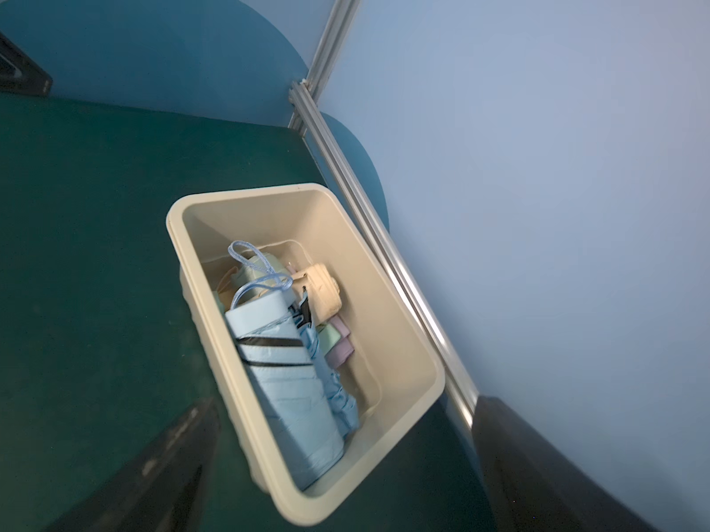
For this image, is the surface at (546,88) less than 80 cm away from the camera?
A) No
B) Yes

B)

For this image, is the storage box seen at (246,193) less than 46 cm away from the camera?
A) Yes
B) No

A)

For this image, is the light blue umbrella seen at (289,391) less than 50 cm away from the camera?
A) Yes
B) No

A)

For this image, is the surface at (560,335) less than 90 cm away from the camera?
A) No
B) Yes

B)

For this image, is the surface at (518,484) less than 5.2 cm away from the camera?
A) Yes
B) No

B)

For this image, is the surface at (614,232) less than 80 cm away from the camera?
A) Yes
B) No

A)

